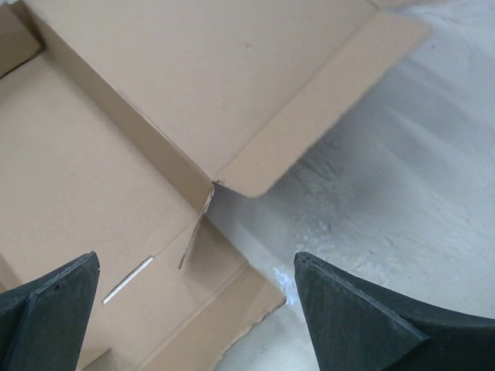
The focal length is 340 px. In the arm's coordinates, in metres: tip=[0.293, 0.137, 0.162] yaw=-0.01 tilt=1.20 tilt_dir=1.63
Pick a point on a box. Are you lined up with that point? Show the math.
Box: pixel (50, 155)
Going straight down, the gripper lands at: (227, 286)
Error right in the image ≈ -0.184 m
Error up in the image ≈ 0.136 m
Image right, in the arm's axes = (cos(yaw), sin(yaw)) = (cos(-0.01), sin(-0.01)) = (1.000, -0.010)
Image up, in the arm's axes = (-sin(yaw), cos(yaw)) = (0.010, 1.000)
Move = error right · image right + error up · image up = -0.184 · (1.000, -0.010) + 0.136 · (0.010, 1.000) = (-0.183, 0.138) m
Target = tip + move = (0.293, 0.137) + (-0.183, 0.138) = (0.110, 0.275) m
Length of the move = √((-0.183)² + 0.138²) = 0.229 m
Lined up (within 0.02 m)? 0.229 ≥ 0.02, so no
